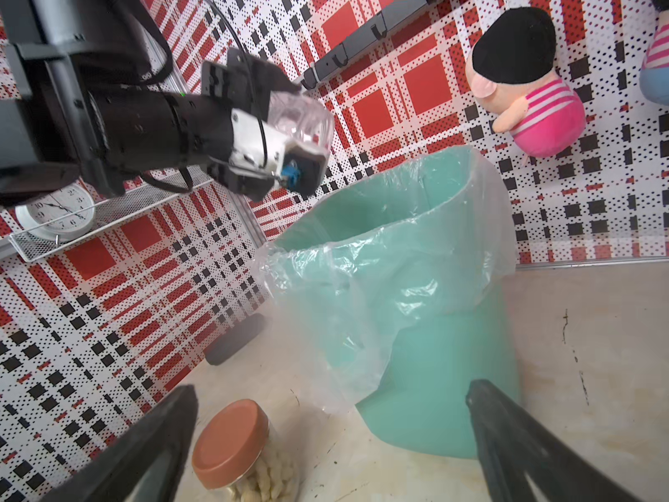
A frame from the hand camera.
Between the point at 494,401 and the point at 544,265, the nearer to the camera turns out to be the point at 494,401.
From the viewpoint of this photo, the point at 469,19 is 419 millimeters away.
The camera sees the point at 581,334 at a depth of 362 millimeters.
The point at 484,454 lies at roughly 89 millimeters from the camera.
From the viewpoint, the point at 583,194 is farther than the point at 205,459 by approximately 167 millimeters.
